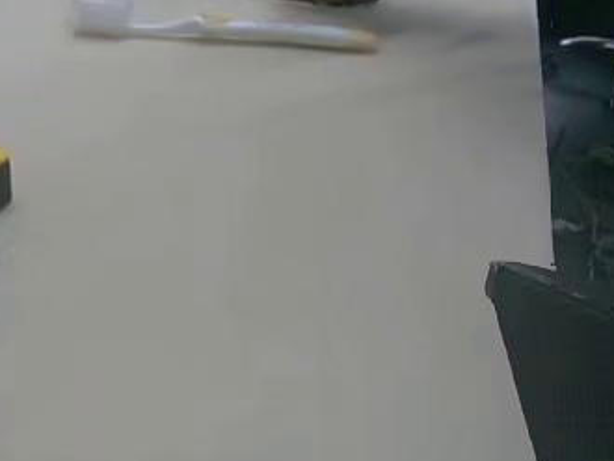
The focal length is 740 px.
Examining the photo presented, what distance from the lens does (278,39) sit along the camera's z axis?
1.420 feet

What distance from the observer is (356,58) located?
42.9 cm

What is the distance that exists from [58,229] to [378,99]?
0.630ft

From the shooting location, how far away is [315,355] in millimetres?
227

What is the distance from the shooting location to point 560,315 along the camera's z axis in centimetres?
8.9

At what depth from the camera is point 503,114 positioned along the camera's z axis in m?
0.389

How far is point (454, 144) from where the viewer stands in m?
0.357

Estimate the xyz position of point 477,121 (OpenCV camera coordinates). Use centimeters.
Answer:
(8.2, -5.4, 37.8)

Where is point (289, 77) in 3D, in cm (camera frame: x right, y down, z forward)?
(-1.0, -8.3, 39.9)

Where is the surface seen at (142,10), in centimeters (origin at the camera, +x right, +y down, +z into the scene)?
(-10.2, -13.8, 44.8)

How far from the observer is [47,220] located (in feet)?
0.852

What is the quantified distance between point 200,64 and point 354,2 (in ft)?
0.473

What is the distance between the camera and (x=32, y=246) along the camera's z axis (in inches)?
9.71

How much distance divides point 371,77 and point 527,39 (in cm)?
12.7

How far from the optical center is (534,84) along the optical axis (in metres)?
0.422

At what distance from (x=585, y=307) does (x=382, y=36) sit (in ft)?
1.293
